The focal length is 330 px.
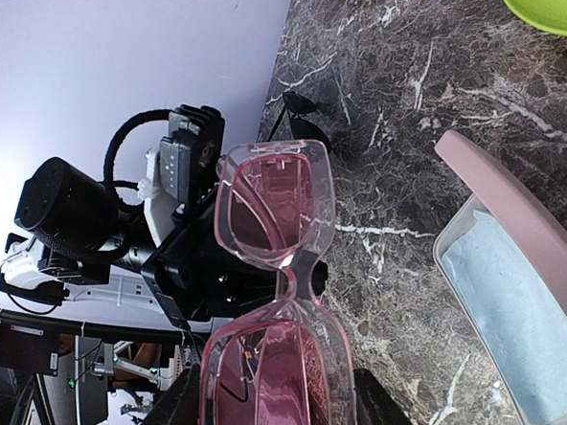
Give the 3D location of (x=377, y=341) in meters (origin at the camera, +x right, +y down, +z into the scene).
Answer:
(0.088, 0.119, 0.280)

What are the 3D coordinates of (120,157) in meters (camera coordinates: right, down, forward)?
(-0.366, -0.125, 0.669)

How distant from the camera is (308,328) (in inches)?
3.59

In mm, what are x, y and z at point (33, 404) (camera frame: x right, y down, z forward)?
(-3566, 2731, 3160)

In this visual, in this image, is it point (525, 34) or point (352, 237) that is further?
point (352, 237)

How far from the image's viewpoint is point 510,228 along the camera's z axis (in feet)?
0.355

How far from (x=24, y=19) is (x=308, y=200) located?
822mm

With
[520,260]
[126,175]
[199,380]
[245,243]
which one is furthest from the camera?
[126,175]

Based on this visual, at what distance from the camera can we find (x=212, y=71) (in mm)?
685

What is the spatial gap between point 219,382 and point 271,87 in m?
0.676

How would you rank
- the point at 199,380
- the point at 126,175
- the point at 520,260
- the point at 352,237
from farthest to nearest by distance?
the point at 126,175 → the point at 352,237 → the point at 520,260 → the point at 199,380

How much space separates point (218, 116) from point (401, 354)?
233mm

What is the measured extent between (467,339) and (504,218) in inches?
4.97

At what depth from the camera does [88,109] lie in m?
0.615

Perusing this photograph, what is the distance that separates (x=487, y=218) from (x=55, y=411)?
5.730 meters

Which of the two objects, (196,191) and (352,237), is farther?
(352,237)

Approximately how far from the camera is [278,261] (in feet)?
0.362

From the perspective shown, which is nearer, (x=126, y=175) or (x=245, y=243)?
(x=245, y=243)

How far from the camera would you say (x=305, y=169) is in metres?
0.137

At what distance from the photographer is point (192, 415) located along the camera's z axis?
0.071 meters

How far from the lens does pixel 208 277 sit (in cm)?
20.7

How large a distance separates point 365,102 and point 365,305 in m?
0.222

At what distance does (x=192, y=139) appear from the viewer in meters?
0.159
